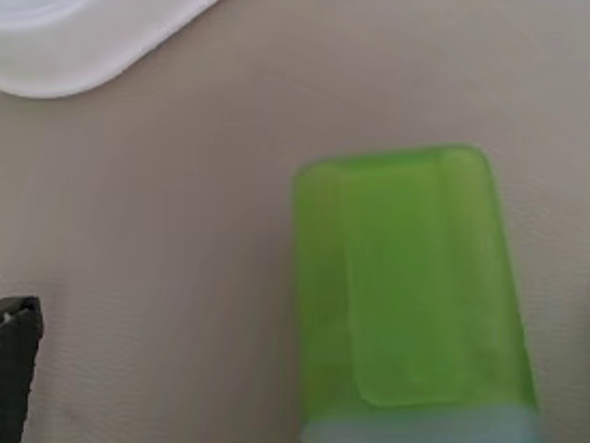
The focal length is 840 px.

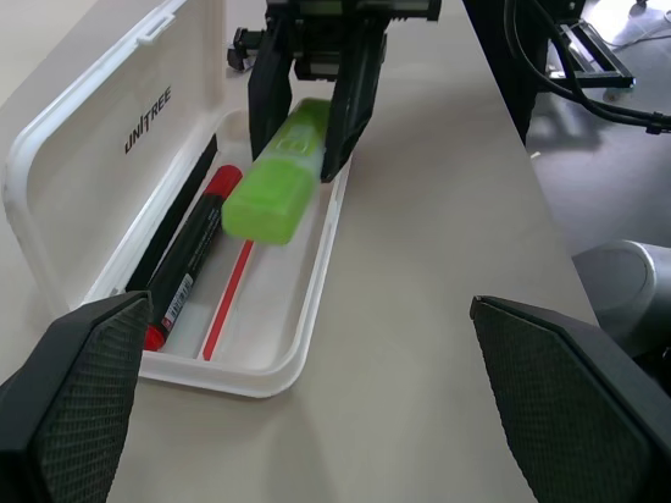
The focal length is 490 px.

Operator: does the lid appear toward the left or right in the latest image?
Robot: left
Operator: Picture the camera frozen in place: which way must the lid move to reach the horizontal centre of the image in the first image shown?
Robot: left
